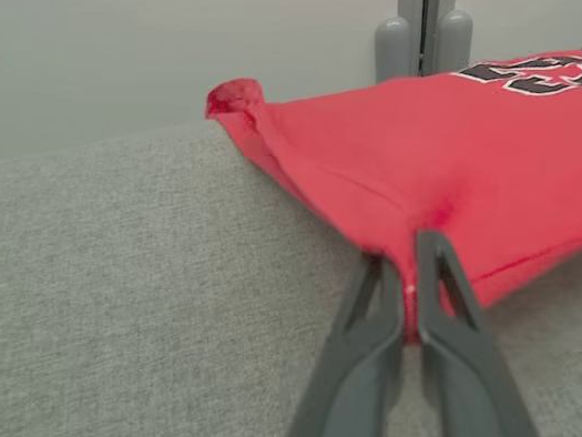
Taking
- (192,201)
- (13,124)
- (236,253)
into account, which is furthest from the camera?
(13,124)

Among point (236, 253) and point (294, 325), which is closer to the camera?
point (294, 325)

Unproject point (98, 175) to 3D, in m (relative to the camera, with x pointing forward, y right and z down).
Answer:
(0.259, -0.081, -0.019)

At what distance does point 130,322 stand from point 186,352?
0.97 inches

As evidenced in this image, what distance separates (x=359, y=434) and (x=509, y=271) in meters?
0.08

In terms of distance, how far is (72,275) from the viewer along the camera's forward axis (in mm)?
213

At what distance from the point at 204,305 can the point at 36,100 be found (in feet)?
1.51

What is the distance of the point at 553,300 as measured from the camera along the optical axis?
167mm

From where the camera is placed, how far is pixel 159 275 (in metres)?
0.20

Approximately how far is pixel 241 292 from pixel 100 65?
433mm

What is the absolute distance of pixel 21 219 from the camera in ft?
0.80

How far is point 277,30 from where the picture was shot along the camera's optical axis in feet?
1.83

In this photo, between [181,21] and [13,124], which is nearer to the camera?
[181,21]

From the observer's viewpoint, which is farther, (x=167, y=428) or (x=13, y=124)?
(x=13, y=124)

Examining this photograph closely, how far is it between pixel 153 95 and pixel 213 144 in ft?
1.15

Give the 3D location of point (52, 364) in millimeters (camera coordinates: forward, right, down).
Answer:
(185, -71, 44)

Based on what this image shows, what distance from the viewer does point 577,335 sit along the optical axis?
0.515 feet

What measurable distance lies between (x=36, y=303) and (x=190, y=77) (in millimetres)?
414

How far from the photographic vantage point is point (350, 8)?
55.1 centimetres

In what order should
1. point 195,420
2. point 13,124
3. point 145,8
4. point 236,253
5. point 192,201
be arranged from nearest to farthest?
point 195,420, point 236,253, point 192,201, point 145,8, point 13,124

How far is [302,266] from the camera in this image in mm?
197

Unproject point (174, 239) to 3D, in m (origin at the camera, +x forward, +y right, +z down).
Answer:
(0.219, -0.042, 0.007)

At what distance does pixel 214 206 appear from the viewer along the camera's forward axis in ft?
0.75
